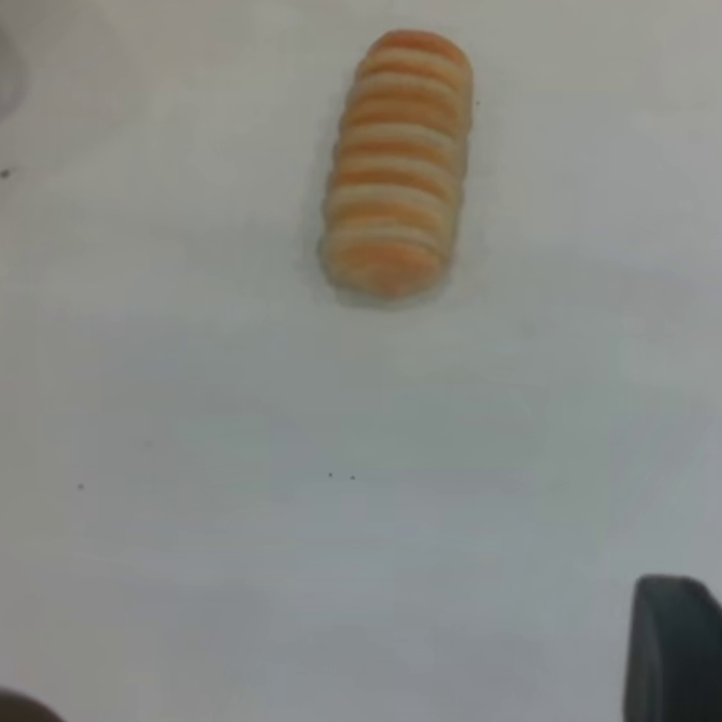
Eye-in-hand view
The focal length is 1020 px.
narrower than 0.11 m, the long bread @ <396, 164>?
Yes
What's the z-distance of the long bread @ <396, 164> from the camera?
Approx. 47.0 cm
